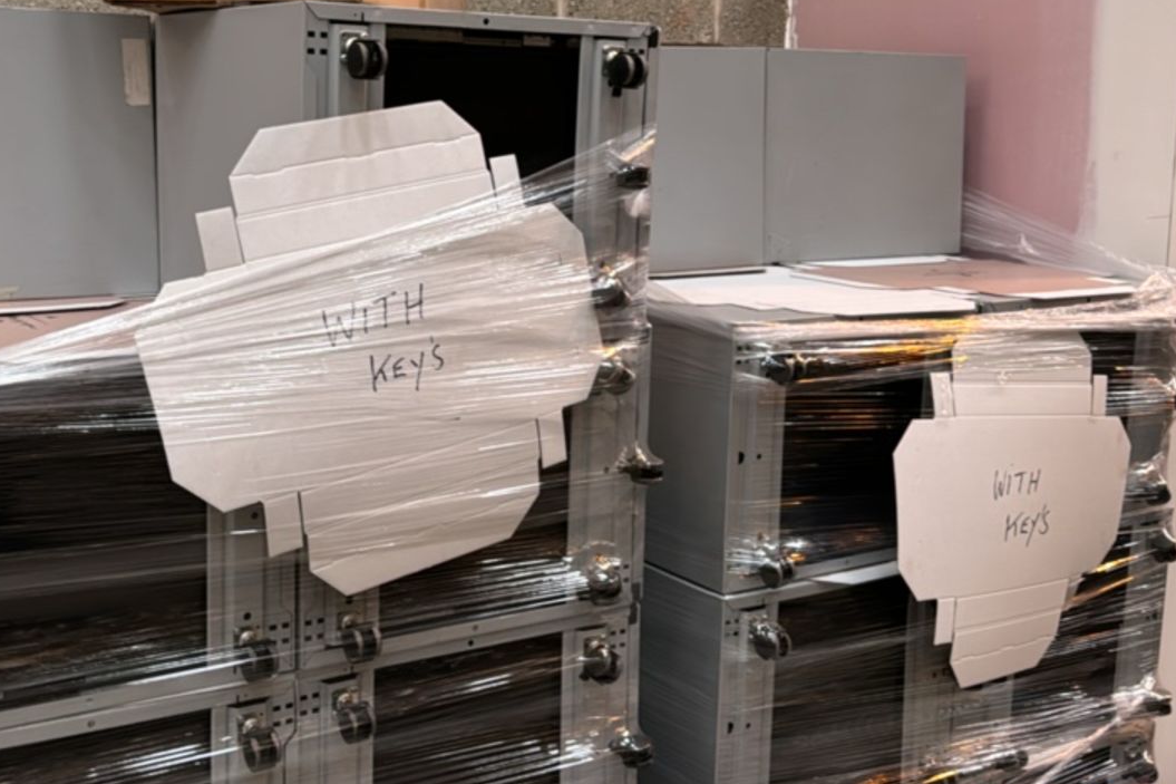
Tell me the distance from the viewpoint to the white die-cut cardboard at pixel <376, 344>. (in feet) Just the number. 5.5
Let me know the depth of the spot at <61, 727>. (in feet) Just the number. 5.3
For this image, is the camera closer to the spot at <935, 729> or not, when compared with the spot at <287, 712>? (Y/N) N
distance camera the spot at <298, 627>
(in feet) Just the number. 5.7
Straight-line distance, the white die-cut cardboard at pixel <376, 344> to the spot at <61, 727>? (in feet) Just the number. 1.6
